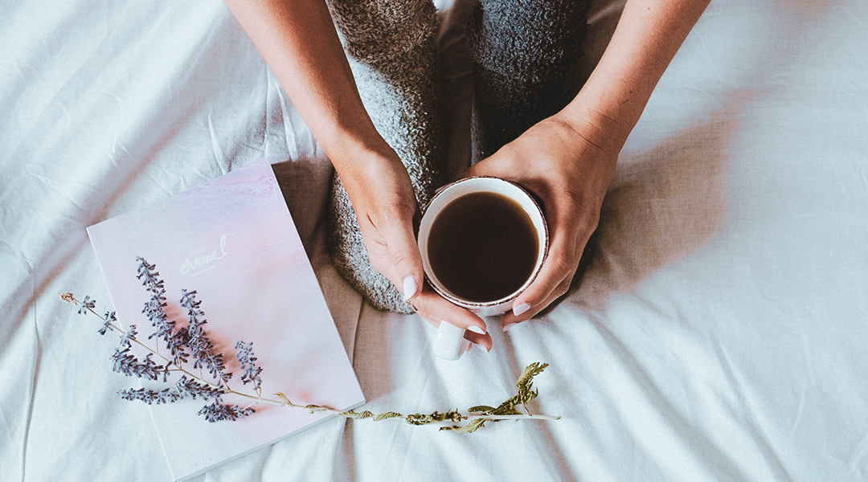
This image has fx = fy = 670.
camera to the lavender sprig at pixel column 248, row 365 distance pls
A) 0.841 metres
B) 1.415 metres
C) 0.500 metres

C

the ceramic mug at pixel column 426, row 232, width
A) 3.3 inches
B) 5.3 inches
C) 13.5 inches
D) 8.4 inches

A

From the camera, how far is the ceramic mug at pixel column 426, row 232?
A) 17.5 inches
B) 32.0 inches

A

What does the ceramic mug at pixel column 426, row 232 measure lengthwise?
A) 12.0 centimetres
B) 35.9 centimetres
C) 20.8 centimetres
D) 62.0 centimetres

A

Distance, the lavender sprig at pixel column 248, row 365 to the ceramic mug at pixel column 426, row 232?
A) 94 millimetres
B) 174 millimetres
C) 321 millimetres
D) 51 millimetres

B

